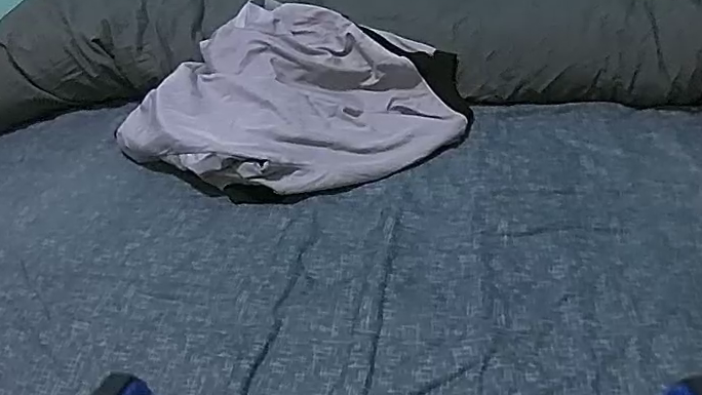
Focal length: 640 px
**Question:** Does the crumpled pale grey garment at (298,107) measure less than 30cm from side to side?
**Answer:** no

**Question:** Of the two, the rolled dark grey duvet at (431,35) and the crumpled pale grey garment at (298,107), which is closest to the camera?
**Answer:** the crumpled pale grey garment

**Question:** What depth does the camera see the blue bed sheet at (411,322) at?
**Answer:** 59.9cm

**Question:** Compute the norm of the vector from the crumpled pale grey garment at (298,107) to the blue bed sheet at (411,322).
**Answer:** 38.5cm

